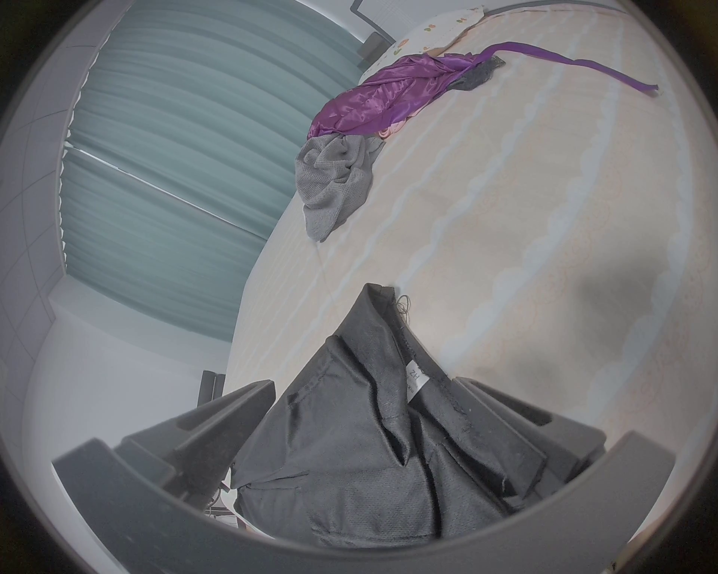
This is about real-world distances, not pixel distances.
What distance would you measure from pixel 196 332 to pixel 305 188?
2.65 metres

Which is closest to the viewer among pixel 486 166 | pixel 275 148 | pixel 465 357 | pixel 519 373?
pixel 519 373

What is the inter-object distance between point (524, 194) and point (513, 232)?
0.03m

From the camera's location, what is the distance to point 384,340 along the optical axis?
144mm

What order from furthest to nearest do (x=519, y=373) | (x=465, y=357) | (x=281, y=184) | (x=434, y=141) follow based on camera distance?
1. (x=281, y=184)
2. (x=434, y=141)
3. (x=465, y=357)
4. (x=519, y=373)

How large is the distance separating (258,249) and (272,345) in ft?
4.84

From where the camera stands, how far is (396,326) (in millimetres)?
153

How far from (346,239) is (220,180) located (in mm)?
1518

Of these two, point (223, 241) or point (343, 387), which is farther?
point (223, 241)

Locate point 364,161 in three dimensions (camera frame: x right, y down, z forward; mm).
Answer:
(11, -226, 313)

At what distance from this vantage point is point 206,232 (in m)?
1.35

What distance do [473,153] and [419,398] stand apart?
22.4cm

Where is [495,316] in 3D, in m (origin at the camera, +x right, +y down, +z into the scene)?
(0.083, 0.018, 0.102)

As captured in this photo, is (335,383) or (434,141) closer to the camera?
(335,383)

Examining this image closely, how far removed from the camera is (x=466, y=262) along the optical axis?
12.9cm

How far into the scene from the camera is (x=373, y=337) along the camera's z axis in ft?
0.50

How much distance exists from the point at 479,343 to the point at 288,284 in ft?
1.34

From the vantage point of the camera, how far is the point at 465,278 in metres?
0.13

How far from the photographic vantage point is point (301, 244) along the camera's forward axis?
0.47 m

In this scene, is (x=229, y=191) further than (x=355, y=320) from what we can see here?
Yes

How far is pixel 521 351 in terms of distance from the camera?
0.08 m

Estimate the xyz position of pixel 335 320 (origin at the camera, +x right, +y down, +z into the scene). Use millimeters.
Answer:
(-28, 40, 232)

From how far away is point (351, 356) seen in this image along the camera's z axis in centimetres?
17.3
